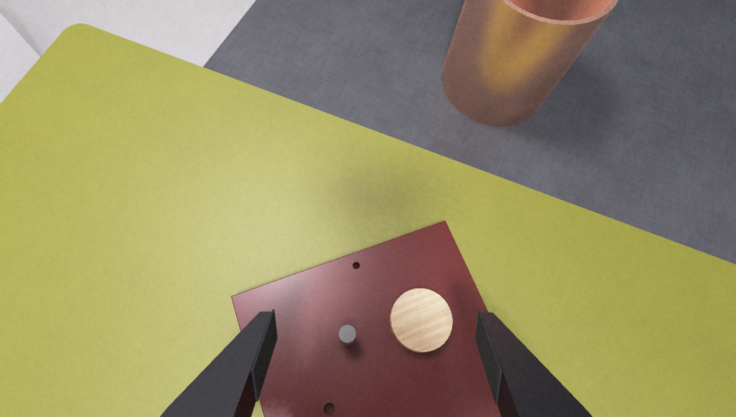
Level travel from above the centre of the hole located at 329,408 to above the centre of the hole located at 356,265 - 0.08 m
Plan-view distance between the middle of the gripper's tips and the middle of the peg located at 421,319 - 0.04 m
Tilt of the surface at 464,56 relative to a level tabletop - 90 degrees
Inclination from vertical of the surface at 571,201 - 88 degrees
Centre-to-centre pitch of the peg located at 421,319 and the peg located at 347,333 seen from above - 0.04 m
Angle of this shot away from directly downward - 22 degrees
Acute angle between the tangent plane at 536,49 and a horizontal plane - 90 degrees
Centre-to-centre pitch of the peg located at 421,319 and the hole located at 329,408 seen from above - 0.07 m
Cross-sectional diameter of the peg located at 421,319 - 0.04 m
